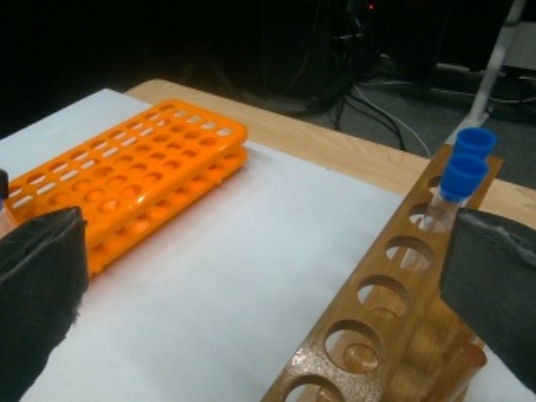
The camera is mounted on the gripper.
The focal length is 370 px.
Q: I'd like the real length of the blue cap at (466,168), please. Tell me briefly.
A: close to 2 cm
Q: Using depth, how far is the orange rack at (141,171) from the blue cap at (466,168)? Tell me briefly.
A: Estimated: 25 cm.
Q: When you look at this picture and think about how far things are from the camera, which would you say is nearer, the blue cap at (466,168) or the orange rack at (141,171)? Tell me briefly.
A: The blue cap sits closer.
